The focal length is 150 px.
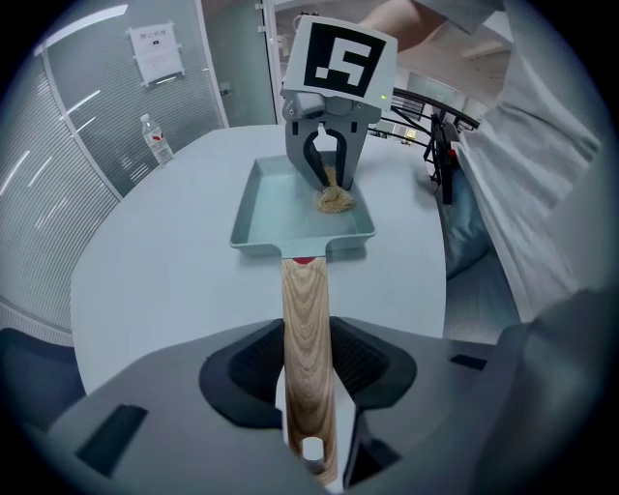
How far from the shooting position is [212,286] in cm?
15.2

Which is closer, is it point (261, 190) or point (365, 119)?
point (365, 119)

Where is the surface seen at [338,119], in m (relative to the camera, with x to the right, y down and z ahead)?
(0.034, -0.135, 0.121)

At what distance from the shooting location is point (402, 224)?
7.51 inches

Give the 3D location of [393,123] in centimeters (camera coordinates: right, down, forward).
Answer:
(147.1, -213.1, 180.3)

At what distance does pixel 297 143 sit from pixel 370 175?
0.573 ft

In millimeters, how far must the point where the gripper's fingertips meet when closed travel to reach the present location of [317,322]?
12

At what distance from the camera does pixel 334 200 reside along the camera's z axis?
0.637 feet

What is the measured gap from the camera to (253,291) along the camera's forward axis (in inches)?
5.86

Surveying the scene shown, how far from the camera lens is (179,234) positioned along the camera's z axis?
198mm

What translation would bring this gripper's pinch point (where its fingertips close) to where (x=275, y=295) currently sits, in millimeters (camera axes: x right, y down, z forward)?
(-41, -4, 36)

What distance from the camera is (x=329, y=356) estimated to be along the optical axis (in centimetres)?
8.9

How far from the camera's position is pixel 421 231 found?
0.183 m

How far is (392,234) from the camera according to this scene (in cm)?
18.3

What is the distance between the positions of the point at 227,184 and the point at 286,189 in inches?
5.18

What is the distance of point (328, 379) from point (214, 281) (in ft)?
0.510

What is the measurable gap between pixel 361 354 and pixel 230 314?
13.1 centimetres

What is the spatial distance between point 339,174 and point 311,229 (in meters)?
0.084

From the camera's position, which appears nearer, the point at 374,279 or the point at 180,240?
the point at 374,279

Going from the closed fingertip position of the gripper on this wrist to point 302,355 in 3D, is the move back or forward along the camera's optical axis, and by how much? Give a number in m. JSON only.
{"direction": "back", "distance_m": 0.021}

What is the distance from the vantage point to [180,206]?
236 millimetres

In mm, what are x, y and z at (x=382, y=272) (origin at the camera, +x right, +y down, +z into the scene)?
(87, 28, 155)

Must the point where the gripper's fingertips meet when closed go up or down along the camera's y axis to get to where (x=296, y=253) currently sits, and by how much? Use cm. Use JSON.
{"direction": "up", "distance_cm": 4.9}

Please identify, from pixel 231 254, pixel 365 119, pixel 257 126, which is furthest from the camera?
pixel 257 126

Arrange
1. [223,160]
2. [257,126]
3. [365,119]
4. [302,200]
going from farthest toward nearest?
[257,126] > [223,160] > [302,200] > [365,119]

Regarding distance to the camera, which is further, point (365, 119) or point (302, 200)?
point (302, 200)

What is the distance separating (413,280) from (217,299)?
22.7 centimetres
